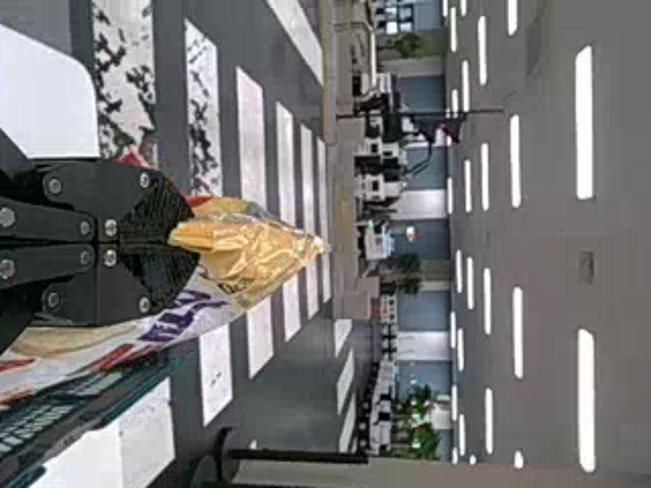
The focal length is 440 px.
point [157, 165] depth value ... 210 centimetres
range to point [247, 76] ... 331 centimetres
estimated depth of point [84, 421] ... 36 centimetres
larger camera distance point [344, 377] or point [536, 123] ... Point [344, 377]
straight-line distance point [344, 377] to point [438, 367] ... 760 centimetres
